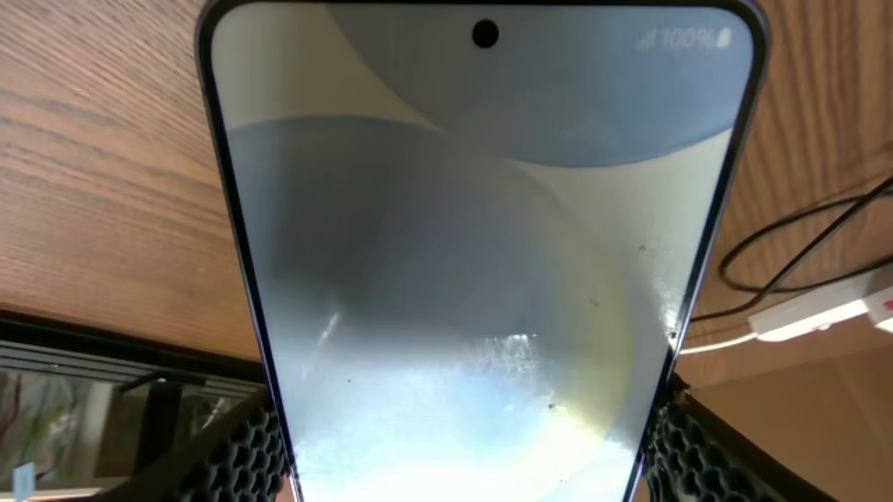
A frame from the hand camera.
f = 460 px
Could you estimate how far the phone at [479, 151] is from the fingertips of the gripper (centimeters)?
5.7 centimeters
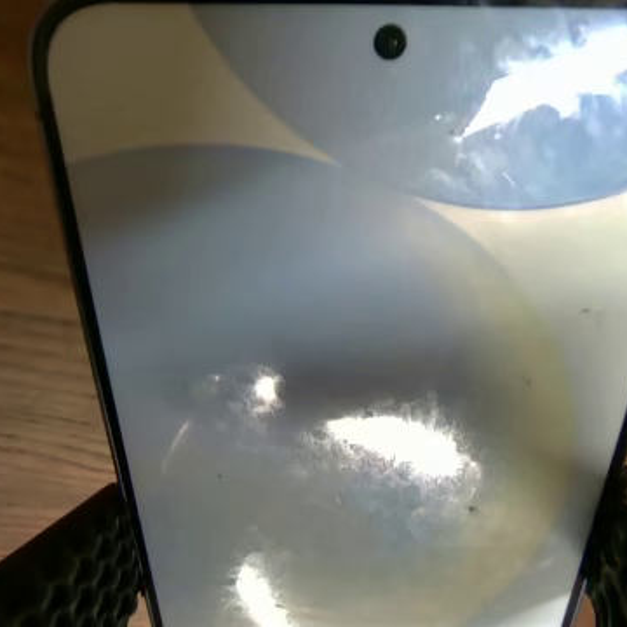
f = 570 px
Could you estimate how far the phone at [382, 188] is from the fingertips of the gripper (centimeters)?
5.8 centimeters
